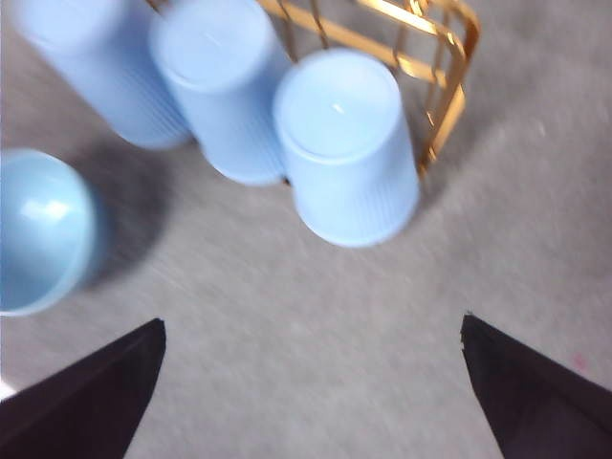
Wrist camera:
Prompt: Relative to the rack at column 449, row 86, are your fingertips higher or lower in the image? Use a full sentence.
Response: In the image, the fingertips appear lower than the rack at column 449, row 86.

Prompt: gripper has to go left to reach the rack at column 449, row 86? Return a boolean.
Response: False

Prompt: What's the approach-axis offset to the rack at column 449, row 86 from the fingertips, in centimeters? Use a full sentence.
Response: The forward offset of the rack at column 449, row 86 from the gripper's fingertips along the approach axis is 10.1 centimeters.

